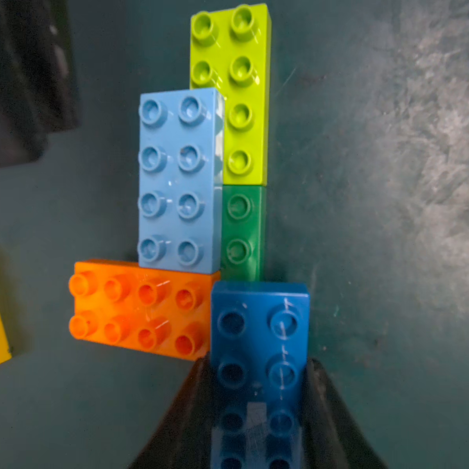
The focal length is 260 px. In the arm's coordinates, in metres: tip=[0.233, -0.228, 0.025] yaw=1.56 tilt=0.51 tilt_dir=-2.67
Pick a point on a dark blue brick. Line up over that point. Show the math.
Dark blue brick: pixel (260, 324)
Where the gripper would land: (261, 378)
Error right in the picture ≈ 0.004 m
Error up in the picture ≈ 0.024 m
Picture right, in the arm's axes = (cos(yaw), sin(yaw)) = (cos(1.56), sin(1.56)) = (0.011, 1.000)
Picture up, in the arm's axes = (-sin(yaw), cos(yaw)) = (-1.000, 0.011)
Move = error right · picture right + error up · picture up = 0.004 · (0.011, 1.000) + 0.024 · (-1.000, 0.011) = (-0.024, 0.004) m
Target = tip + move = (0.233, -0.228) + (-0.024, 0.004) = (0.209, -0.224) m
Length of the move = √((-0.024)² + 0.004²) = 0.024 m
Lined up to begin with (within 0.02 m)? 0.024 ≥ 0.02, so no
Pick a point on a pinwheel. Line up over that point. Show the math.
Pinwheel: pixel (179, 179)
Where the gripper would land: (261, 378)
Error right in the picture ≈ -0.027 m
Error up in the picture ≈ 0.067 m
Picture right, in the arm's axes = (cos(yaw), sin(yaw)) = (cos(1.56), sin(1.56)) = (0.011, 1.000)
Picture up, in the arm's axes = (-sin(yaw), cos(yaw)) = (-1.000, 0.011)
Move = error right · picture right + error up · picture up = -0.027 · (0.011, 1.000) + 0.067 · (-1.000, 0.011) = (-0.067, -0.026) m
Target = tip + move = (0.233, -0.228) + (-0.067, -0.026) = (0.166, -0.254) m
Length of the move = √((-0.067)² + (-0.026)²) = 0.072 m
Lined up to begin with (within 0.02 m)? 0.072 ≥ 0.02, so no
